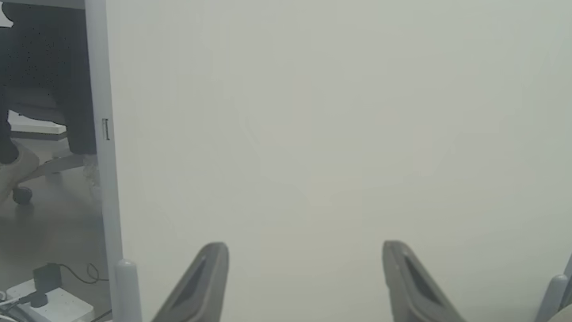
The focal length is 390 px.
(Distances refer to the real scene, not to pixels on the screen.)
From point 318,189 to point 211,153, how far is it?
0.664 feet

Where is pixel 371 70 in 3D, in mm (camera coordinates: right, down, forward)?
(145, -150, 676)

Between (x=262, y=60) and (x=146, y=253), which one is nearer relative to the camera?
(x=262, y=60)

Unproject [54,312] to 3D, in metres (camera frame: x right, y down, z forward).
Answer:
(-0.552, 0.359, 0.899)

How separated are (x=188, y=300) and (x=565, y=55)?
830 mm

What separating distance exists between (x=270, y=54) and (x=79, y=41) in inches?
34.36

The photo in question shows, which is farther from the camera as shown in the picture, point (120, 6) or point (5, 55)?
point (5, 55)

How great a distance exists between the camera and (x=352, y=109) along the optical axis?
690 millimetres

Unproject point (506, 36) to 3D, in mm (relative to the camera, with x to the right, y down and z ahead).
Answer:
(379, -213, 674)

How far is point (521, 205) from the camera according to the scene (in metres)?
0.769

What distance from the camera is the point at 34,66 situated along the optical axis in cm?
132.8

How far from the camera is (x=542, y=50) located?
0.684m

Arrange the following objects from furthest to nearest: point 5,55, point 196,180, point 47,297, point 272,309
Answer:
1. point 5,55
2. point 47,297
3. point 272,309
4. point 196,180

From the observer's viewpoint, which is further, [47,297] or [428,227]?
[47,297]

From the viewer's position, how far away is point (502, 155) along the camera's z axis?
73.5 centimetres

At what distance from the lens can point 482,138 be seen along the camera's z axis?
723 mm

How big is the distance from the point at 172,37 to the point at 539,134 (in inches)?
26.92

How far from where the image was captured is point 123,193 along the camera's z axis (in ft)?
2.304

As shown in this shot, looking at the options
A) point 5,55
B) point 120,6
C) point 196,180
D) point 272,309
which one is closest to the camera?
point 120,6

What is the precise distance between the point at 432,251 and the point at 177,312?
78.9 cm

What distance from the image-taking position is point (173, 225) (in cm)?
72.5

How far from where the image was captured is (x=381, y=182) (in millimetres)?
730

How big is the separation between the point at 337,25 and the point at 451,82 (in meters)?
0.223
